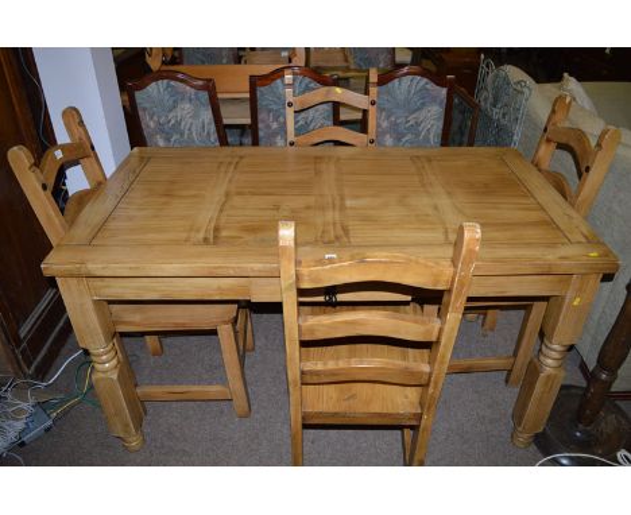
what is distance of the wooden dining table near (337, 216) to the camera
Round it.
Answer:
185 centimeters
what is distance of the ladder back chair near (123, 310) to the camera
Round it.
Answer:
196 centimeters
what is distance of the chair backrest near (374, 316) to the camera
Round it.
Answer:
148 centimeters
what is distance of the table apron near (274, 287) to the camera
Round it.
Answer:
171 centimeters
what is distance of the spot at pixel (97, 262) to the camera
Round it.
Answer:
166 centimeters
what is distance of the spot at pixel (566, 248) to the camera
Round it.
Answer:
169 centimeters
